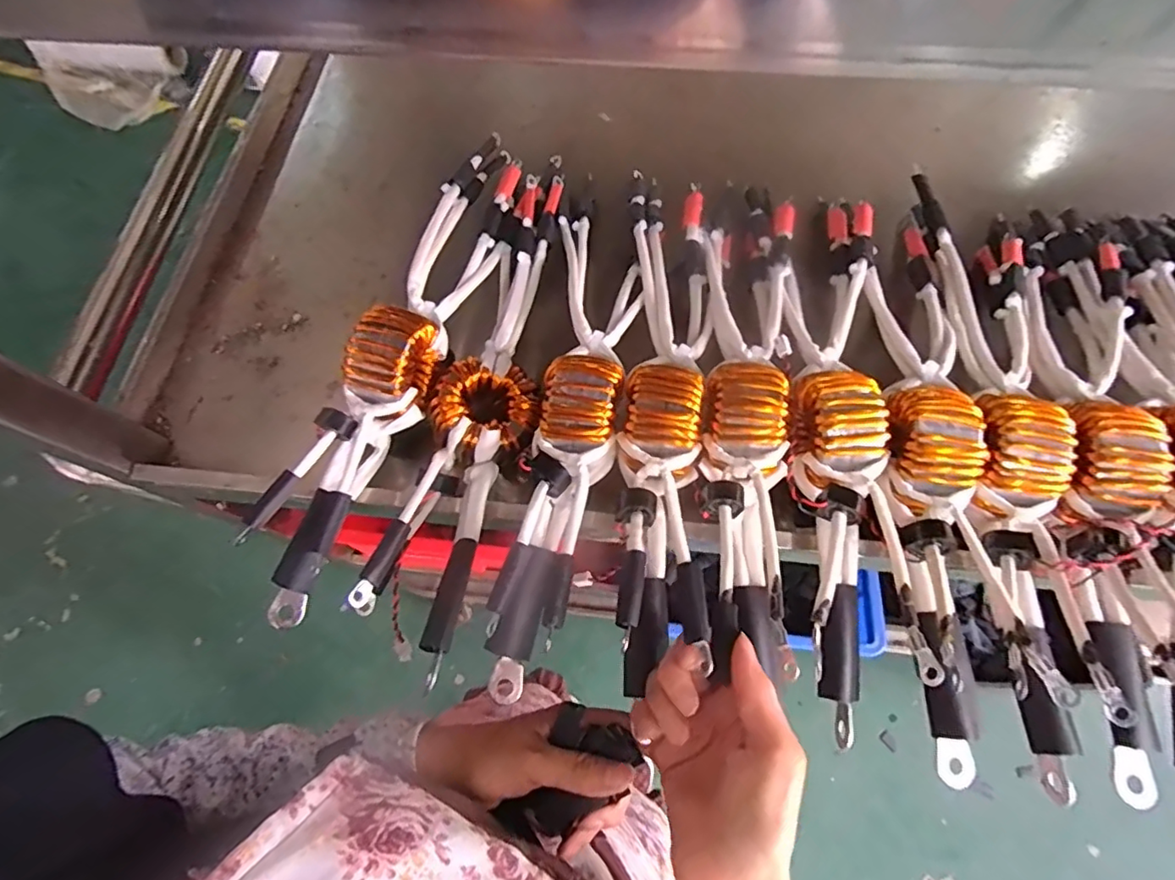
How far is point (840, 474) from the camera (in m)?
0.360
